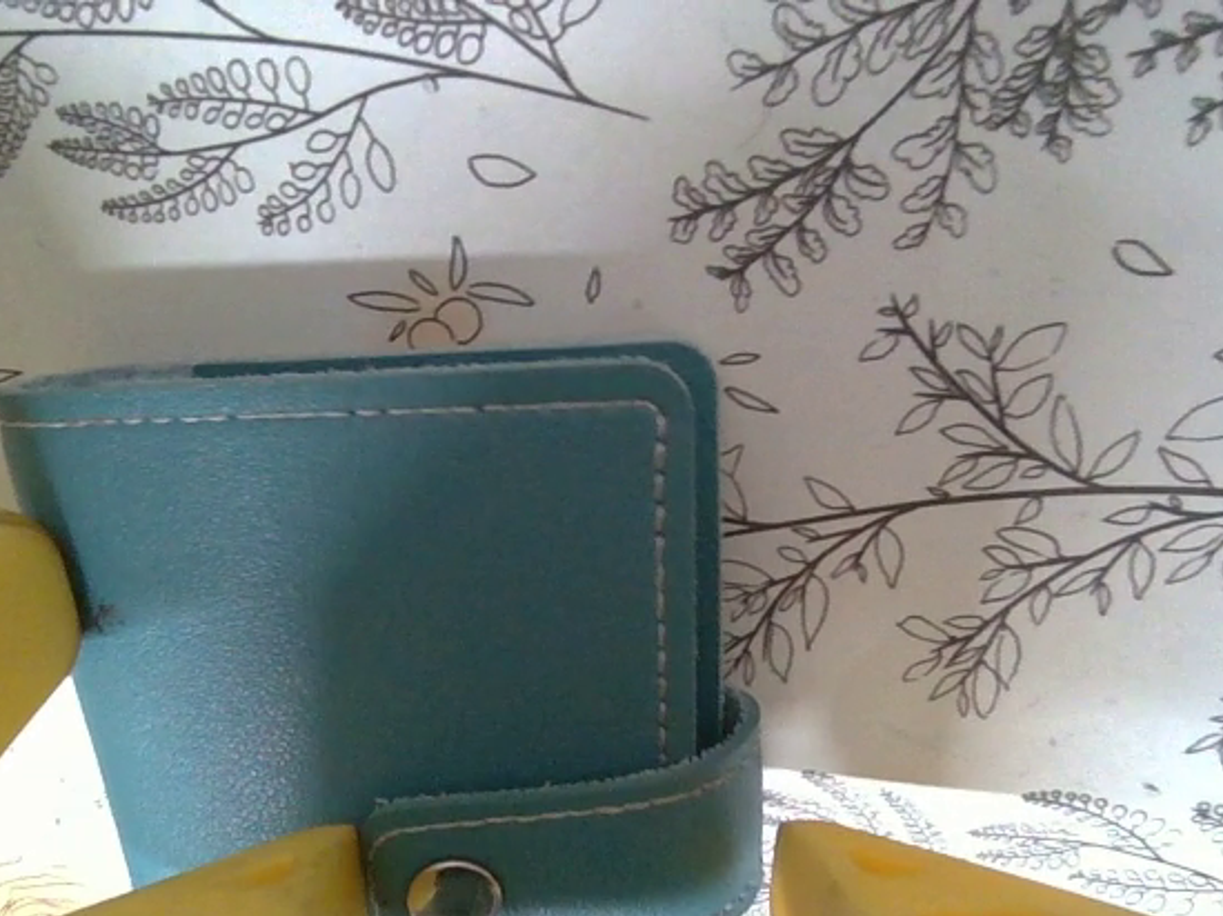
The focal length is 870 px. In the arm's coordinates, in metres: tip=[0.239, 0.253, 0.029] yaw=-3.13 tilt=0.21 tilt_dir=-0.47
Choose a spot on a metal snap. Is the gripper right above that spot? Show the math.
Metal snap: at (452, 899)
Going straight down, the gripper lands at: (573, 863)
Error right in the image ≈ -0.011 m
Error up in the image ≈ 0.000 m
Image right, in the arm's axes = (cos(yaw), sin(yaw)) = (cos(-3.13), sin(-3.13)) = (-1.000, -0.012)
Image up, in the arm's axes = (-sin(yaw), cos(yaw)) = (0.012, -1.000)
Move = error right * image right + error up * image up = -0.011 * (-1.000, -0.012) + 0.000 * (0.012, -1.000) = (0.011, 0.000) m
Target = tip + move = (0.239, 0.253) + (0.011, 0.000) = (0.250, 0.253) m
Length of the move = sqrt(0.011^2 + 0.000^2) = 0.011 m
Lined up (within 0.02 m)? 0.011 < 0.02, so yes
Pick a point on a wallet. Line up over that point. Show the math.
Wallet: at (379, 601)
Going straight down, the gripper lands at: (573, 863)
Error right in the image ≈ -0.019 m
Error up in the image ≈ 0.029 m
Image right, in the arm's axes = (cos(yaw), sin(yaw)) = (cos(-3.13), sin(-3.13)) = (-1.000, -0.012)
Image up, in the arm's axes = (-sin(yaw), cos(yaw)) = (0.012, -1.000)
Move = error right * image right + error up * image up = -0.019 * (-1.000, -0.012) + 0.029 * (0.012, -1.000) = (0.019, -0.029) m
Target = tip + move = (0.239, 0.253) + (0.019, -0.029) = (0.258, 0.224) m
Length of the move = sqrt(0.019^2 + (-0.029)^2) = 0.035 m
Lined up before the move (within 0.02 m)? 0.035 >= 0.02, so no
